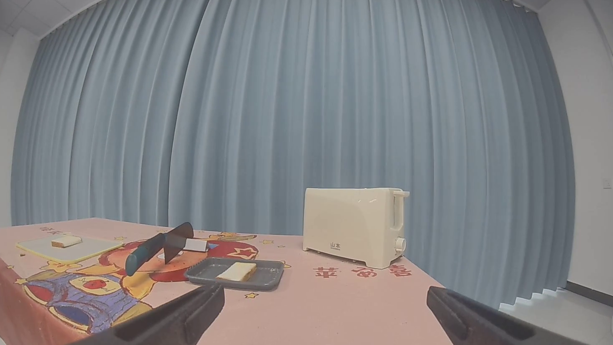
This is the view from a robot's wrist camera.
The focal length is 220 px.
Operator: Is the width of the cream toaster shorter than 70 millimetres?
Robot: no
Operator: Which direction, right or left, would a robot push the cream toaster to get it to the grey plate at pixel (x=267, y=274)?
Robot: left
